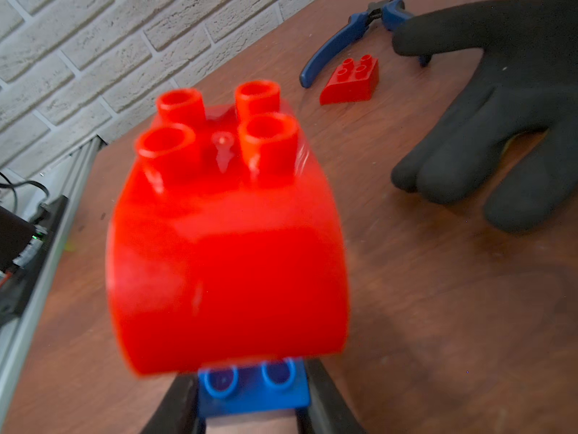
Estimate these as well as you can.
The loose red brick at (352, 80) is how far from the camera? 219 mm
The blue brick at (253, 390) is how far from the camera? 70 mm
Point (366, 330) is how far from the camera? 122 mm
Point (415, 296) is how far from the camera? 124 mm
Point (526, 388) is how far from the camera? 99 mm
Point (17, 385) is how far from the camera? 172 mm
